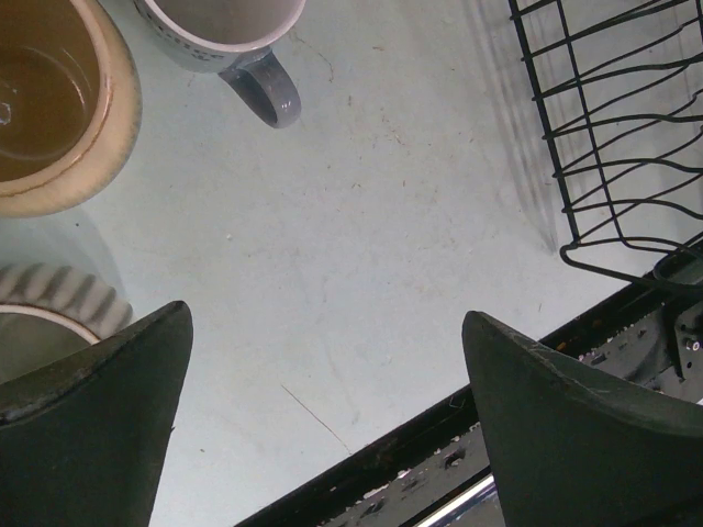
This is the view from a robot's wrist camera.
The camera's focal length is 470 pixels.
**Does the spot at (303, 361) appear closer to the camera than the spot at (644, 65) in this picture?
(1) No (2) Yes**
(2)

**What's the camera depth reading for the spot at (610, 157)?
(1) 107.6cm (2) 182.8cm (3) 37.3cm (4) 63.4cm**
(3)

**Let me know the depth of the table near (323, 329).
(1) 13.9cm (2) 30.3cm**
(2)

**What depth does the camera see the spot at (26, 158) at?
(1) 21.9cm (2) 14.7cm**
(1)

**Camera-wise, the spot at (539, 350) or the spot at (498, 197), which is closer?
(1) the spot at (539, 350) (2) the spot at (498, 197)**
(1)

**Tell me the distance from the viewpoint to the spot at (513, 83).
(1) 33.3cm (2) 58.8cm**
(1)

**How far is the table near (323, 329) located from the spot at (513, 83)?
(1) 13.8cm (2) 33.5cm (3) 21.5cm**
(3)

